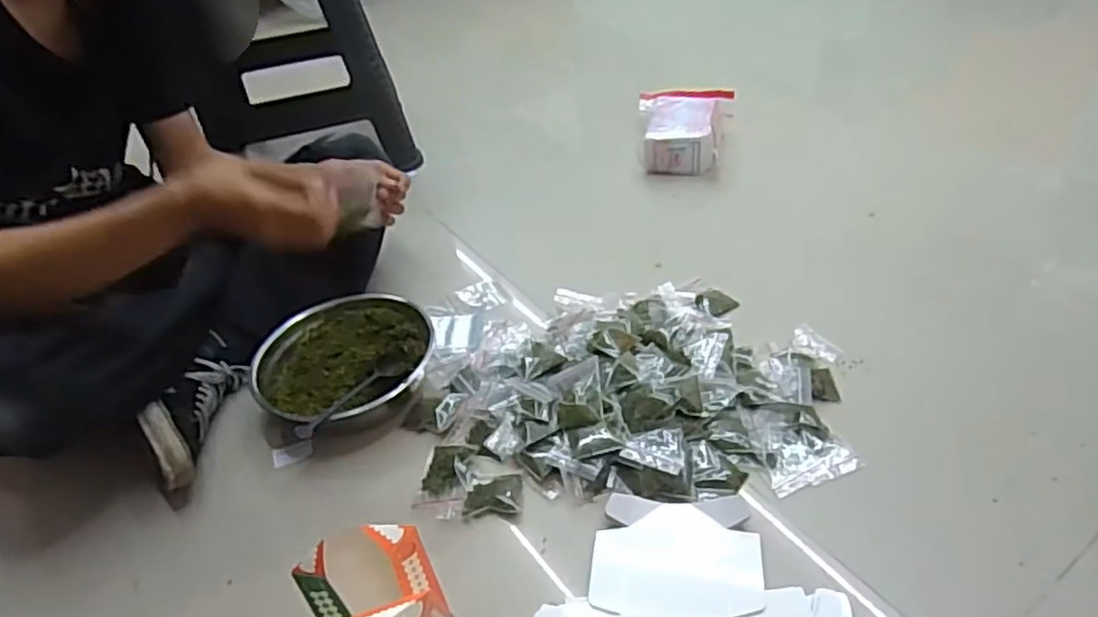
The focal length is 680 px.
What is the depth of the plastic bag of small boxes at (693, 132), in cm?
131.6
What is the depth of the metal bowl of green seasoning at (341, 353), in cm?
92.1
